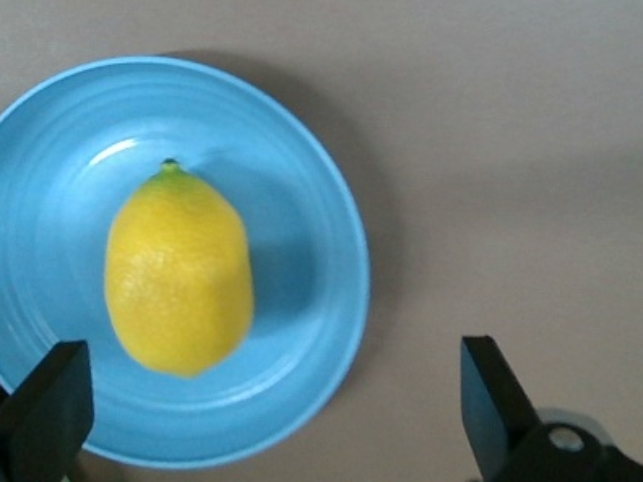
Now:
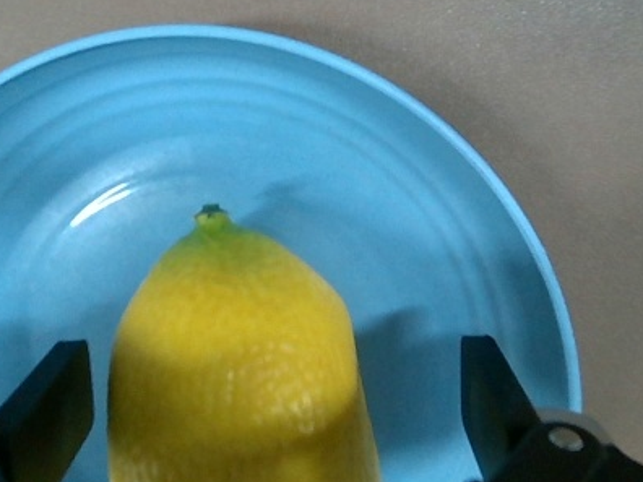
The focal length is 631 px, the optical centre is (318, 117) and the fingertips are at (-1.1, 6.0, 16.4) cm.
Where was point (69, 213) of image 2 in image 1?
[90, 156]
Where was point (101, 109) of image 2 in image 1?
[111, 97]
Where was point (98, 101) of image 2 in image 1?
[109, 92]
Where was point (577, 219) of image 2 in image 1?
[391, 189]
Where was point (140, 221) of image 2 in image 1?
[131, 164]
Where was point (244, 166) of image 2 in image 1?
[195, 136]
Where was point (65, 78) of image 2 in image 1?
[91, 80]
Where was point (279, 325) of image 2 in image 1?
[196, 224]
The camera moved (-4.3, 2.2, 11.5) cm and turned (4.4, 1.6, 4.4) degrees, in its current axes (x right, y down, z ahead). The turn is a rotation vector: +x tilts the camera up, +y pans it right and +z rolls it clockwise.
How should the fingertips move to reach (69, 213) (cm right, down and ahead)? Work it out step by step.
Match in image 1: (90, 156)
Lens distortion: small, but the parallax is too slight for a reliable depth
Depth ≈ 17.8 cm
Right of the camera = (x - centre x) * depth / focal length = (69 - 318) * 17.8 / 631 = -7.0 cm
Down from the camera = (y - centre y) * depth / focal length = (213 - 117) * 17.8 / 631 = 2.7 cm
From the fingertips = (right, down, depth) - fingertips = (-7.0, 2.7, 17.8) - (-1.1, 6.0, 16.4) = (-5.9, -3.3, 1.4) cm
Would the fingertips close on that exact spot? no
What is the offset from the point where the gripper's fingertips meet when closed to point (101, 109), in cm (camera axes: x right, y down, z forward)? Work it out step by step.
Match in image 1: (111, 97)
Lens distortion: small
Without the rotation = (111, 97) rotated by (-4.4, -1.6, -4.4) degrees = (92, 162)
Disparity in y = 162 - 109 = 53 px
Pixels from centre = 162 - 117 = 45 px
Depth = (focal length * move down - pixels from centre * move ahead) / disparity = (631 * 2.2 - 45 * 11.5) / 53 = (1388.2 - 517.5) / 53 = 870.7 / 53 = 16.4 cm
Right of the camera = (x - centre x) * depth / focal length = (101 - 318) * 16.4 / 631 = -5.6 cm
Down from the camera = (y - centre y) * depth / focal length = (109 - 117) * 16.4 / 631 = -0.2 cm
From the fingertips = (right, down, depth) - fingertips = (-5.6, -0.2, 16.4) - (-1.1, 6.0, 16.4) = (-4.5, -6.2, 0.0) cm
Would the fingertips close on that exact spot? no
